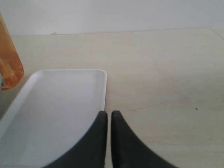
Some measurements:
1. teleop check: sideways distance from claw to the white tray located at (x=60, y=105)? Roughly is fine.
left by 10 centimetres
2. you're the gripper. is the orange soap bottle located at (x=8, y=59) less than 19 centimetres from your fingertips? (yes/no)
no
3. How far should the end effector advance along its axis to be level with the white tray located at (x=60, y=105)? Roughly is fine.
22 centimetres
